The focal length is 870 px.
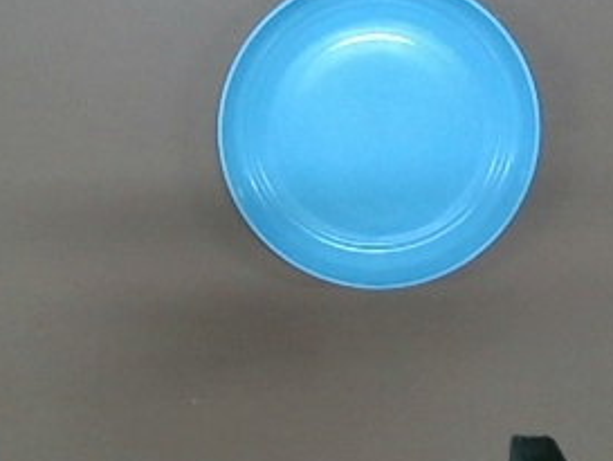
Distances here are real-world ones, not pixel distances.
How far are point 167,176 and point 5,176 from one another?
106 millimetres

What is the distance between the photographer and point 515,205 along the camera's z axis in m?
0.54

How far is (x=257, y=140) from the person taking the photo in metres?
0.55

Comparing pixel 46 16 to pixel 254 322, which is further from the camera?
pixel 254 322

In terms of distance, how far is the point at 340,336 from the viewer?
0.59 m

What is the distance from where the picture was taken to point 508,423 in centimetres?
60.6

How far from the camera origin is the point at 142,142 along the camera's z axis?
560 mm

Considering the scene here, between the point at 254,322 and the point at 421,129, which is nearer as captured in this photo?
the point at 421,129

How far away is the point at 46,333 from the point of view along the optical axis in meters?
0.59

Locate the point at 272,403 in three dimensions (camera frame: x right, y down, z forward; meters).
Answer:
(-0.023, 0.115, 0.603)

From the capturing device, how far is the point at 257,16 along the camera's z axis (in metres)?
0.54

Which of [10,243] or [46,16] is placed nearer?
[46,16]

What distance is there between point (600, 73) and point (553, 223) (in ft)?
0.34

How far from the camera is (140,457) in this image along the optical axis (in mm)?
613

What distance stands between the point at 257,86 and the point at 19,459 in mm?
305

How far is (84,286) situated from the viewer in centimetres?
58.4

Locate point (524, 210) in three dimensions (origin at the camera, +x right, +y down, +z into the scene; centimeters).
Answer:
(14.2, -1.4, 56.9)

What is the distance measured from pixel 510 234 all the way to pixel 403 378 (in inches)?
4.74

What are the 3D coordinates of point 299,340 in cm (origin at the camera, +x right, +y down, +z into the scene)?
(-0.4, 7.2, 59.2)

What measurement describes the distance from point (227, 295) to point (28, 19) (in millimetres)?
220

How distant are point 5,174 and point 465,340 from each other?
0.32m
